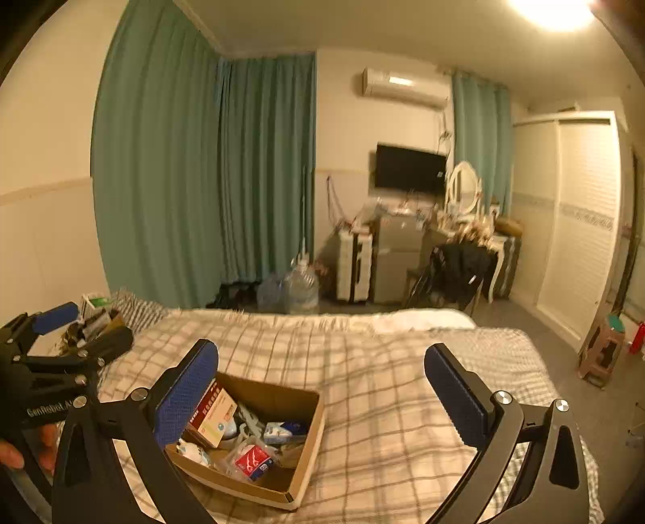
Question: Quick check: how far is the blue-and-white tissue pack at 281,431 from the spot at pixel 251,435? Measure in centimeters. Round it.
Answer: 5 centimeters or so.

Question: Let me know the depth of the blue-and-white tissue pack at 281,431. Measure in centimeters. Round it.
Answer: Looks like 33 centimeters.

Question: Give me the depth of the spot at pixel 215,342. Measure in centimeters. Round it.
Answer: About 57 centimeters from the camera.

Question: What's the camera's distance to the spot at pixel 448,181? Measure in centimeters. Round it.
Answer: Roughly 213 centimeters.

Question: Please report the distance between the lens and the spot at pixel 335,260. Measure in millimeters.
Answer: Looks like 2333 millimeters.

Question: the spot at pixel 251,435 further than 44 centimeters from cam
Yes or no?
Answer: No

